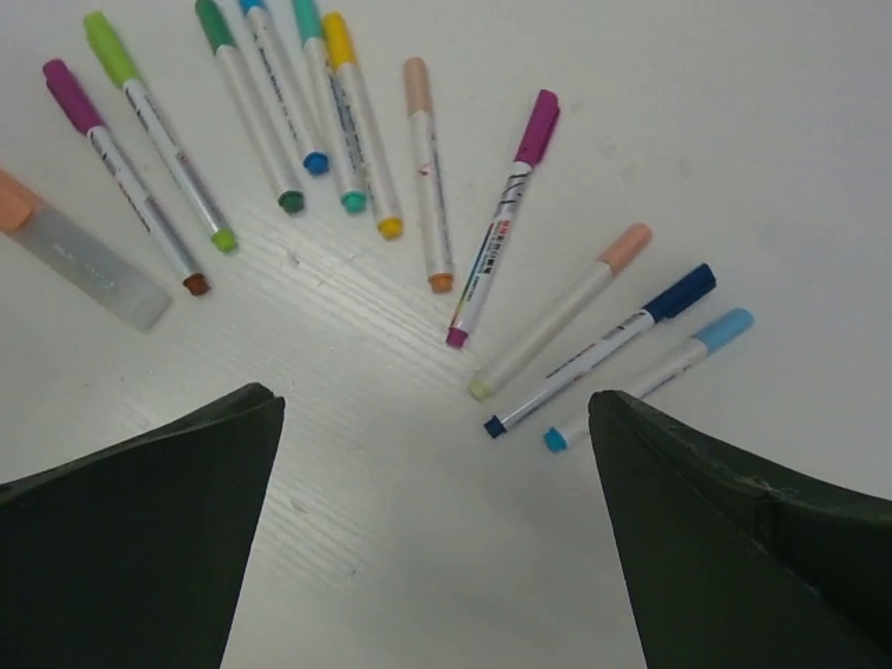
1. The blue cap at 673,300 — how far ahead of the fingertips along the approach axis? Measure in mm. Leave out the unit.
106
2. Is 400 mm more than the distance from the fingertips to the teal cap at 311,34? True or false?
true
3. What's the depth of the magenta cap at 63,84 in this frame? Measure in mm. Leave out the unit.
271
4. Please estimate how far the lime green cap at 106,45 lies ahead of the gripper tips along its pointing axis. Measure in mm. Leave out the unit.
204
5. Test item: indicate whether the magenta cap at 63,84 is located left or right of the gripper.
left
